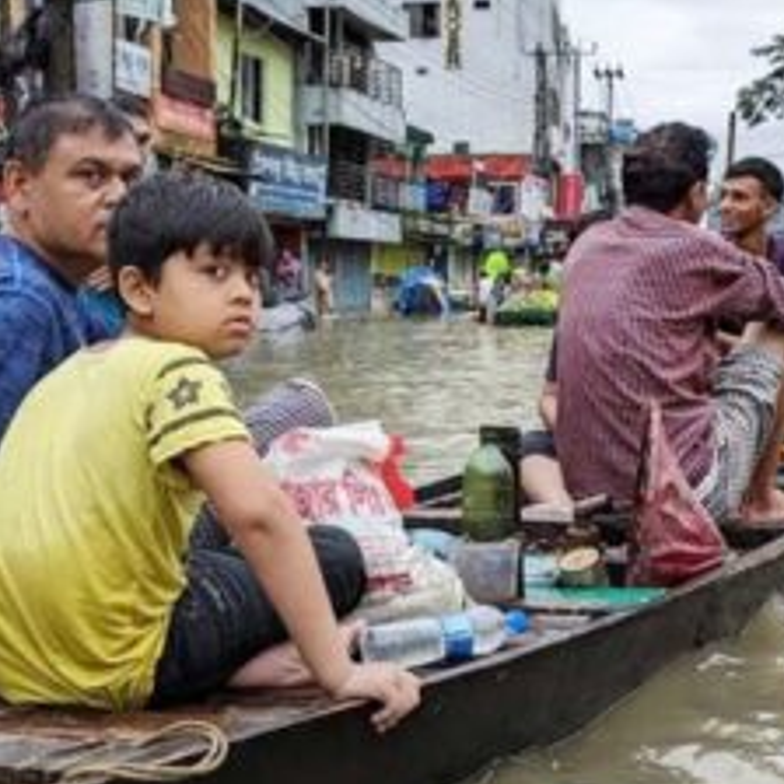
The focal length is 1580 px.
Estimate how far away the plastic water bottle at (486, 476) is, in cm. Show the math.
Edges: (489, 424), (489, 541)
Physical size ≈ 37.5 cm
Size in pixels = 541 - 424 = 117 px
Depth = focal length · physical size / size in pixels = 1580 · 37.5 / 117 = 506.4 cm
